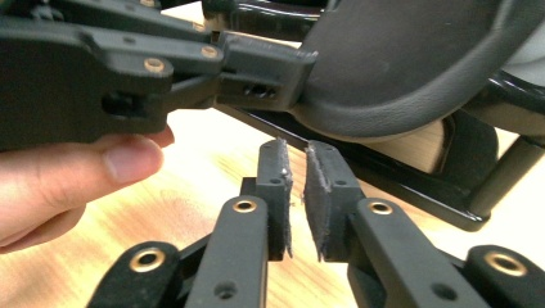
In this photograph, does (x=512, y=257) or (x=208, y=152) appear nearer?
(x=512, y=257)

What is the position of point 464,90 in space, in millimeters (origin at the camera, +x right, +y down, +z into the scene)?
(70, -23, 101)

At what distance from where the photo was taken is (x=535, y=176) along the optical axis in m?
0.247

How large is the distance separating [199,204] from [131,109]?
145mm

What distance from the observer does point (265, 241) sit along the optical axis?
73 millimetres

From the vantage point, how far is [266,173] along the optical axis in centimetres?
9.9

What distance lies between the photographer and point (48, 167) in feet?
0.214

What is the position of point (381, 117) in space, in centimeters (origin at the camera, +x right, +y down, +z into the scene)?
(4.1, -1.4, 10.5)

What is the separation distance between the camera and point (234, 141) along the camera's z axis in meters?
0.254

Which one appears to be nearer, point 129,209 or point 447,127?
point 129,209

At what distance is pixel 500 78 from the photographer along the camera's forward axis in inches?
5.35

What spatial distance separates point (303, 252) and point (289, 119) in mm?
128

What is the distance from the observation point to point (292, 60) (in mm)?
87

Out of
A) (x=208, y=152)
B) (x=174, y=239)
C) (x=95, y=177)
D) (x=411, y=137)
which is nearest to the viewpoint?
(x=95, y=177)

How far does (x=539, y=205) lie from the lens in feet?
0.728

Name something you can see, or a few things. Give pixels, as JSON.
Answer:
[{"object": "shoe", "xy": [399, 58]}]

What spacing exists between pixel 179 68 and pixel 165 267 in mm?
48

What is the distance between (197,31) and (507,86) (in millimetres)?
145
